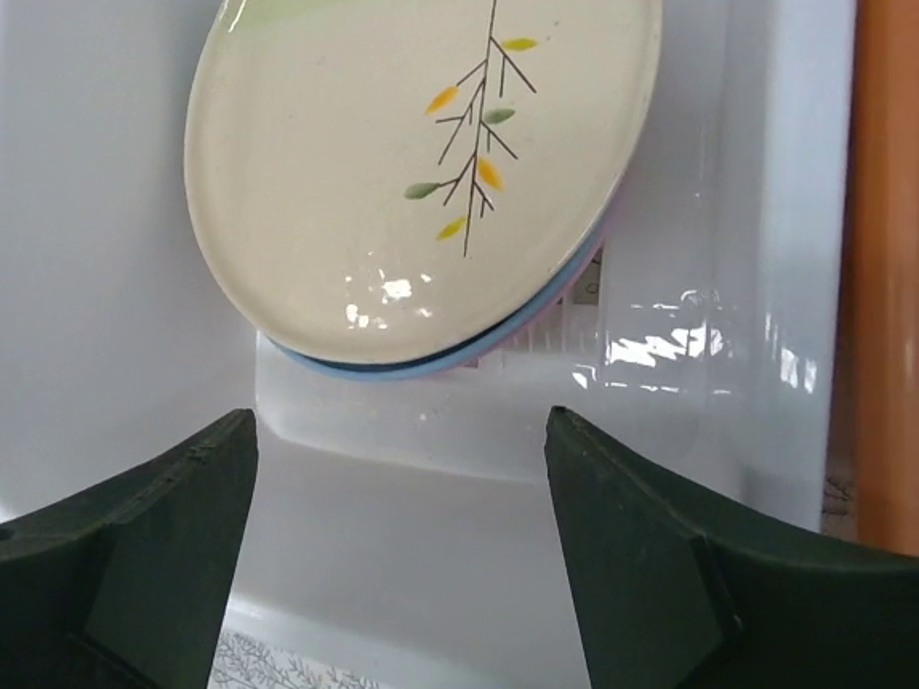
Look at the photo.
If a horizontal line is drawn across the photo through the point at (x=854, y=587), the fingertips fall above it.
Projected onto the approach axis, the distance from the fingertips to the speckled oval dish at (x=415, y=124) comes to 13.1 cm.
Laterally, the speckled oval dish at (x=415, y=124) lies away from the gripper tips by 0.4 cm to the right.
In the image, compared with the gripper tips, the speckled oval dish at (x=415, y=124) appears higher.
